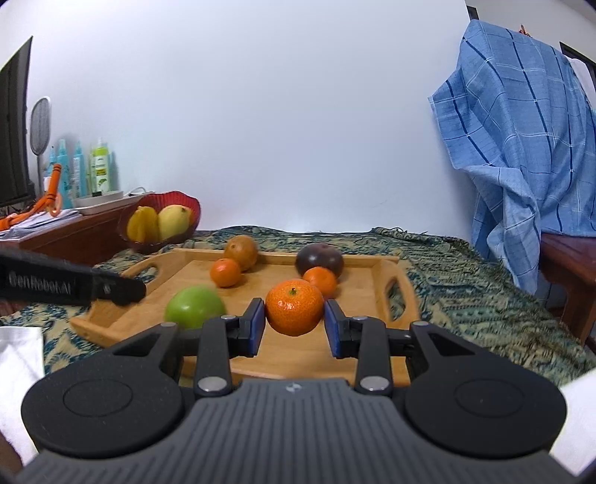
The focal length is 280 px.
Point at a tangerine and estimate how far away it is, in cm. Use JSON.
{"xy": [294, 303], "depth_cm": 13.8}
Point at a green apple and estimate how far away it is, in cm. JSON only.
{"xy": [193, 305], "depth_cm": 22.6}
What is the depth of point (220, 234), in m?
0.661
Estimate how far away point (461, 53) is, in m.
0.556
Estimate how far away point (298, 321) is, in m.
0.135
